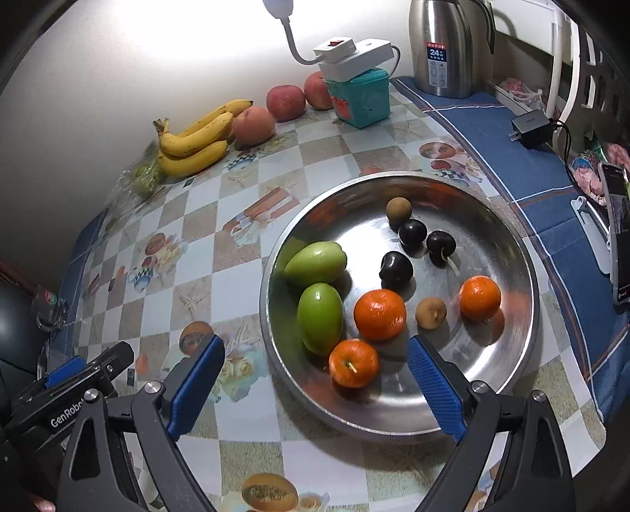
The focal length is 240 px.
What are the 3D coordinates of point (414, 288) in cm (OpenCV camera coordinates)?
(8.7, 1.5, 19.8)

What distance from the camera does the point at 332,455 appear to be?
15.1cm

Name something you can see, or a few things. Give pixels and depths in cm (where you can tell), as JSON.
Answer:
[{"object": "steel kettle", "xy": [445, 47]}, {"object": "charger", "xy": [530, 126]}, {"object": "white power strip", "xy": [358, 60]}, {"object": "steel bowl", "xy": [508, 378], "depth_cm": 11.5}]

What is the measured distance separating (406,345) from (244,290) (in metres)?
0.17

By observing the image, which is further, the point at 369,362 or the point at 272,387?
the point at 272,387

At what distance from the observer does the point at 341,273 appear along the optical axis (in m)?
0.20

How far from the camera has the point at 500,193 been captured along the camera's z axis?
210 millimetres

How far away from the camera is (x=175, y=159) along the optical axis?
377 mm

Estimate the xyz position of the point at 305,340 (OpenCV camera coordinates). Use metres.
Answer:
(-0.006, 0.053, 0.180)

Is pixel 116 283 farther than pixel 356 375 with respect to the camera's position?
Yes

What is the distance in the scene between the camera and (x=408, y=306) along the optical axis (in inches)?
7.56

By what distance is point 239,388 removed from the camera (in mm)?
197

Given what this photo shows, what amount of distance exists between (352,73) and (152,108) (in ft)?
1.48

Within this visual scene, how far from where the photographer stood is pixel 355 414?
5.83 inches

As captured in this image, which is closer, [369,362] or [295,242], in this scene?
[369,362]

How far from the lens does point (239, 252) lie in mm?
270

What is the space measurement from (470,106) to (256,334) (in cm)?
50.8

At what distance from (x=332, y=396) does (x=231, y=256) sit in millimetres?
189
